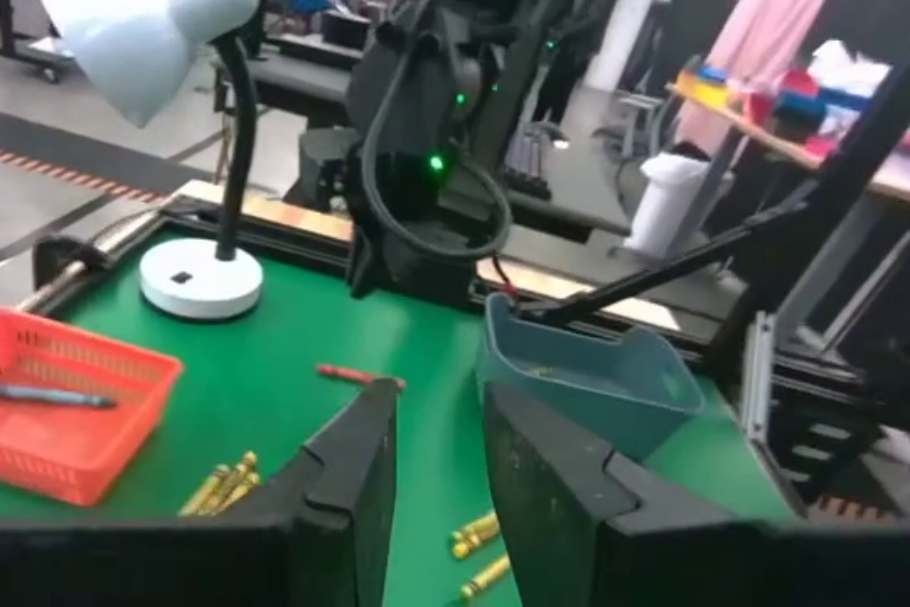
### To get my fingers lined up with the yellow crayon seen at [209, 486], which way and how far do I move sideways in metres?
left: 0.140

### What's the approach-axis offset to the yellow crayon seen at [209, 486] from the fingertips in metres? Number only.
0.221

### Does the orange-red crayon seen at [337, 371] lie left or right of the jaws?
left

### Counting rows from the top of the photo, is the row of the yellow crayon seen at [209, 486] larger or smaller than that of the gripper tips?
larger

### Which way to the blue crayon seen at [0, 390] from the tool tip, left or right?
left

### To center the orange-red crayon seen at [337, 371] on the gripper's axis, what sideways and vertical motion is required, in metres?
left: 0.064, then down: 0.181

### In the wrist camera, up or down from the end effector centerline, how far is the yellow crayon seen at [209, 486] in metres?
down: 0.193

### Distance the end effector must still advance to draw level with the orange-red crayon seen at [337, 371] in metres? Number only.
0.376

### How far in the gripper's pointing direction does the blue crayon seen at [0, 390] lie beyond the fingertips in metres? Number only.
0.262

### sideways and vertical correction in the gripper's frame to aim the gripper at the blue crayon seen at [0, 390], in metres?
left: 0.304, then down: 0.140

